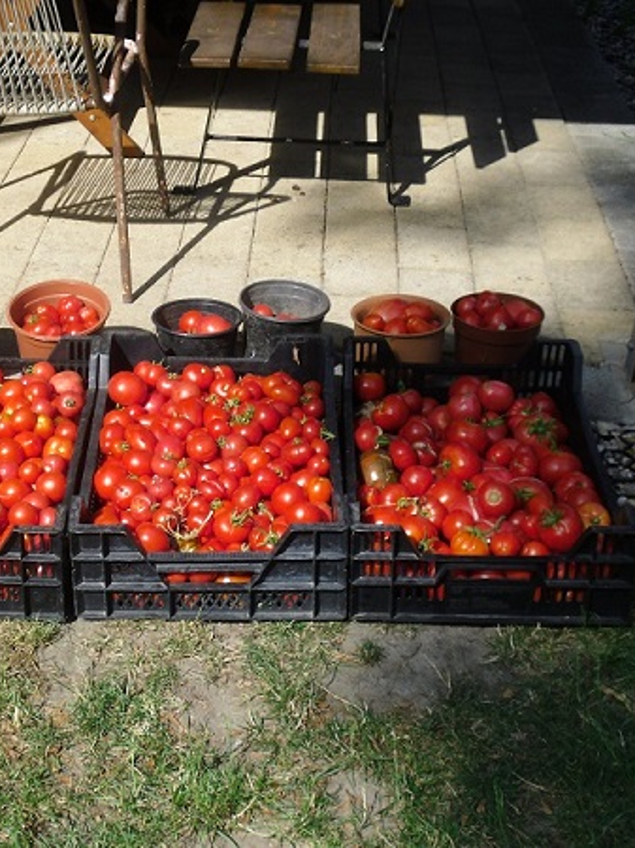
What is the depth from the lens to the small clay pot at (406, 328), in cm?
277.3
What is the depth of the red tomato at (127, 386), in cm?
257.8
